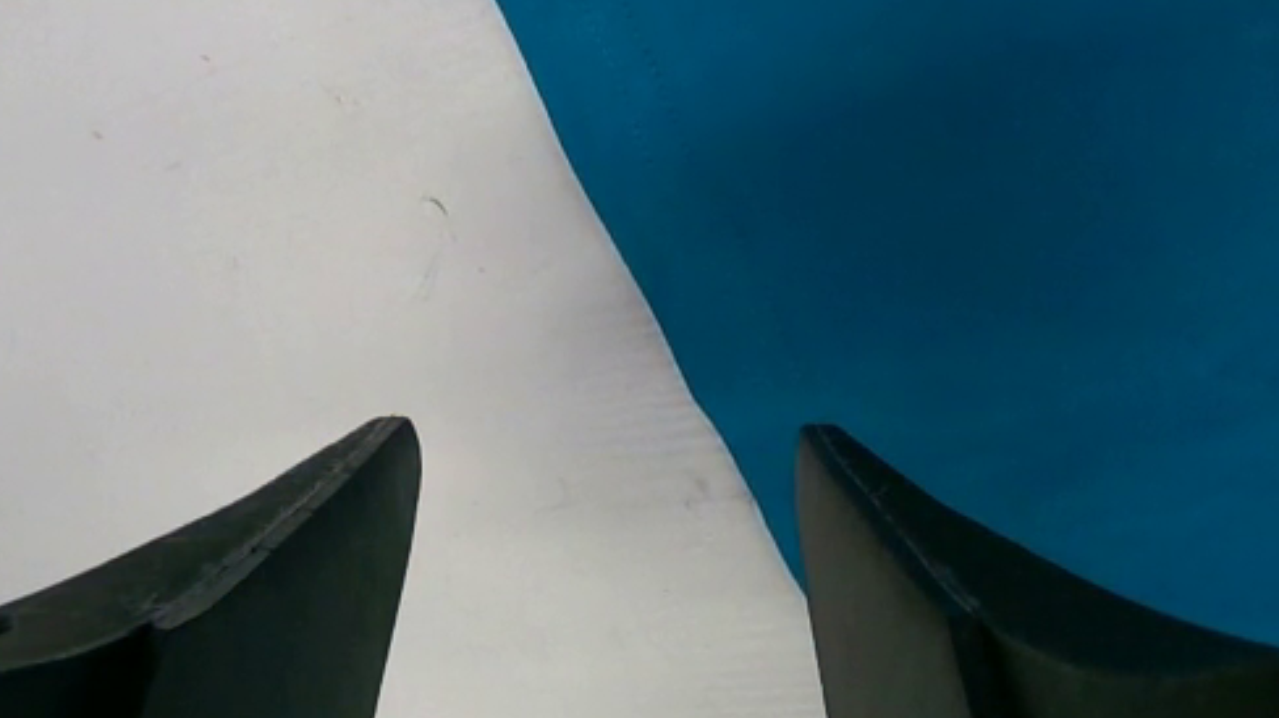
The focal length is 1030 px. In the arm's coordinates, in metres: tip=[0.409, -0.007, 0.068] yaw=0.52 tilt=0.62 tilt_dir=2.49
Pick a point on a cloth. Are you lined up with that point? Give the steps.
Cloth: pixel (1005, 43)
Going straight down, the gripper lands at: (682, 334)
Offset right in the image ≈ 0.052 m
Offset up in the image ≈ 0.055 m
Image right, in the arm's axes = (cos(yaw), sin(yaw)) = (cos(0.52), sin(0.52)) = (0.868, 0.497)
Image up, in the arm's axes = (-sin(yaw), cos(yaw)) = (-0.497, 0.868)
Move = offset right * image right + offset up * image up = 0.052 * (0.868, 0.497) + 0.055 * (-0.497, 0.868) = (0.018, 0.074) m
Goal = tip + move = (0.409, -0.007) + (0.018, 0.074) = (0.427, 0.067) m
Length of the move = sqrt(0.018^2 + 0.074^2) = 0.076 m
Lined up (within 0.02 m)? 0.076 >= 0.02, so no
